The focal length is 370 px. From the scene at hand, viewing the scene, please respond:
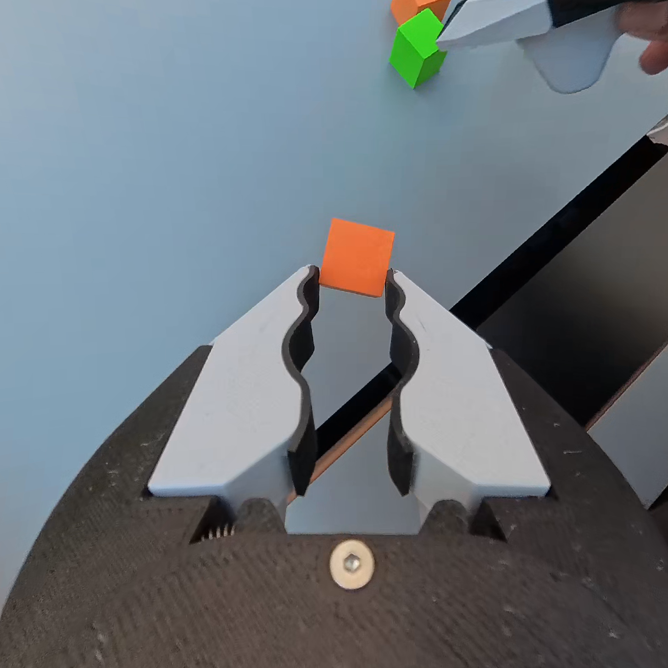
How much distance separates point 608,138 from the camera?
24.2 cm

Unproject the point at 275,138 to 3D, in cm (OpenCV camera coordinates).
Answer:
(-3.5, -12.2, 22.4)

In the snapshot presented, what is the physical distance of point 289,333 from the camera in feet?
0.33

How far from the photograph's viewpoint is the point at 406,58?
0.22 metres

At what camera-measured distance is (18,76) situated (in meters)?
0.21

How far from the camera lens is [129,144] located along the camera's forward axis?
8.55 inches

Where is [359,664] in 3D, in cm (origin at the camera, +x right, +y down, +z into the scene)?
(0.3, 3.7, 4.4)

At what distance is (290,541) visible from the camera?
5.5 centimetres

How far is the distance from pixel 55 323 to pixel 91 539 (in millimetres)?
190

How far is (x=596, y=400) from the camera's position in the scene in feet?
0.76

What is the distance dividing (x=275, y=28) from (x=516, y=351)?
25.7 cm

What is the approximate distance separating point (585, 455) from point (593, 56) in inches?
7.24

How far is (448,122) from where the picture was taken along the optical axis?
23.3cm

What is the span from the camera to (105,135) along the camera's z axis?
8.53 inches

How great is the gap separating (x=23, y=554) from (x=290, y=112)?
0.28 m

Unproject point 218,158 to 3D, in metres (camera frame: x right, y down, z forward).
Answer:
(-0.068, -0.107, 0.221)

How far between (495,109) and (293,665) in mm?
295

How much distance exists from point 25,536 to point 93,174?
193 mm
